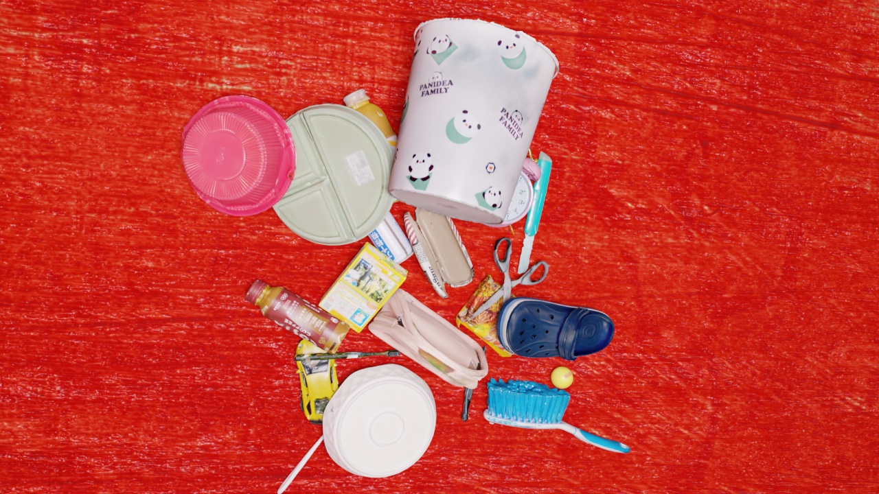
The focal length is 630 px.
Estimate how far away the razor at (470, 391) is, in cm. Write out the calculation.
Edges: (482, 346), (461, 420)
Real span parallel to the image plane ≈ 13.9 cm
Span in the image = √((482 − 461)² + (420 − 346)²) = 77 px
Depth = focal length × real span ÷ span in the image = 630 × 13.9 ÷ 77 = 113.7 cm
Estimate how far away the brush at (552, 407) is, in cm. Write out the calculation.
Edges: (484, 413), (630, 448)
Real span parallel to the image plane ≈ 27.8 cm
Span in the image = √((630 − 484)² + (448 − 413)²) = 150 px
Depth = focal length × real span ÷ span in the image = 630 × 27.8 ÷ 150 = 116.8 cm
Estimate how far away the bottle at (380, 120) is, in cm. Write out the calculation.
Edges: (344, 96), (396, 149)
Real span parallel to the image plane ≈ 12.3 cm
Span in the image = √((396 − 344)² + (149 − 96)²) = 74 px
Depth = focal length × real span ÷ span in the image = 630 × 12.3 ÷ 74 = 104.7 cm
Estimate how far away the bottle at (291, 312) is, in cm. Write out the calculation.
Edges: (249, 287), (342, 340)
Real span parallel to the image plane ≈ 17.8 cm
Span in the image = √((342 − 249)² + (340 − 287)²) = 107 px
Depth = focal length × real span ÷ span in the image = 630 × 17.8 ÷ 107 = 104.8 cm
